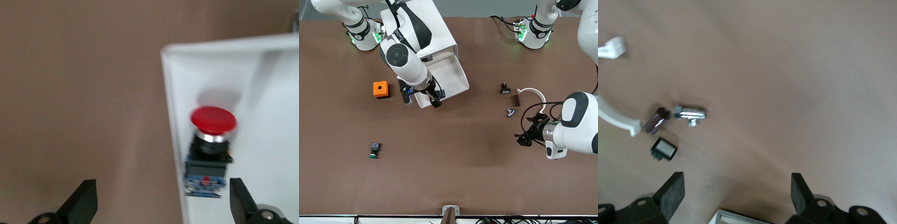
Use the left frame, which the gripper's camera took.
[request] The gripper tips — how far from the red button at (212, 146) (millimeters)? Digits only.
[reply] 130
